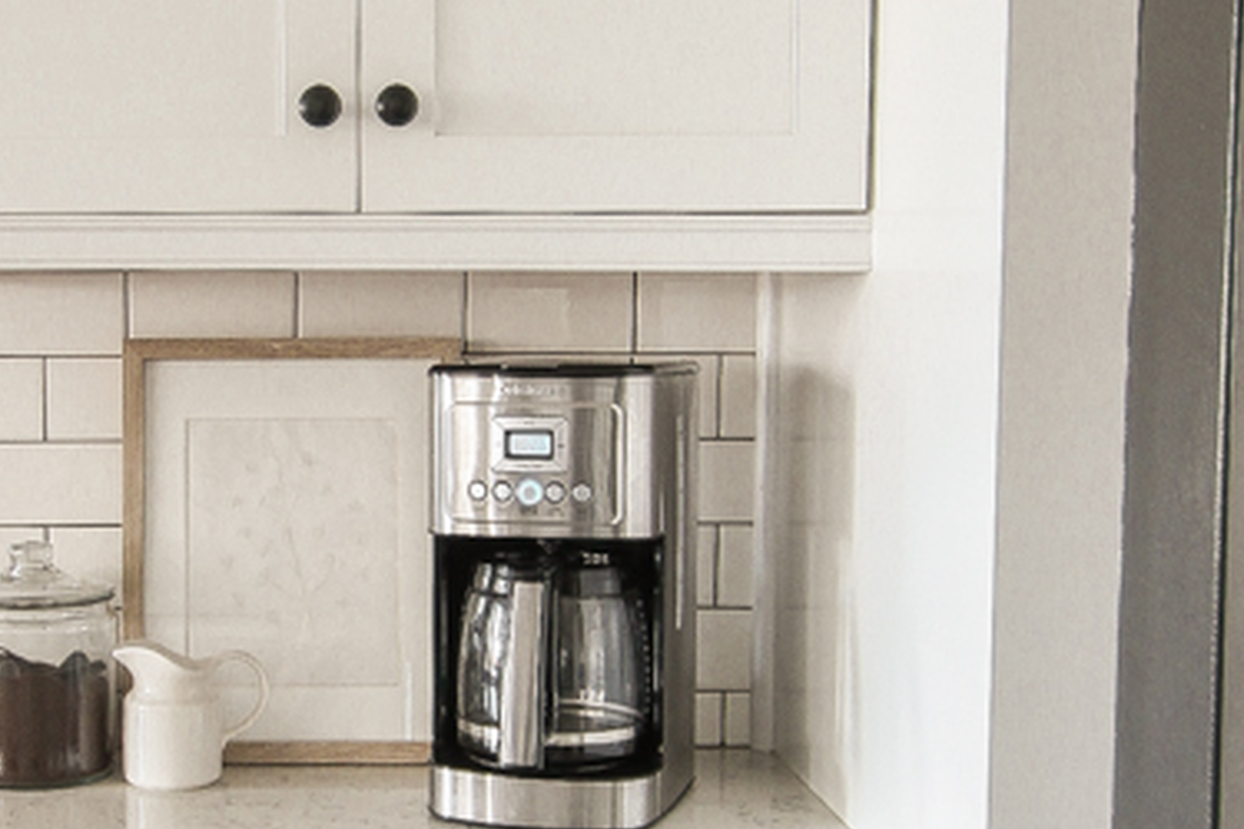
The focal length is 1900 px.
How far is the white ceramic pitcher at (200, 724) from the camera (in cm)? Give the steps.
Opposite edges: (123, 701), (268, 701)
True span ≈ 13.4 cm
Apparent span = 268 − 123 = 145 px
Distance = focal length × true span / apparent span = 1900 × 13.4 / 145 = 175.6 cm
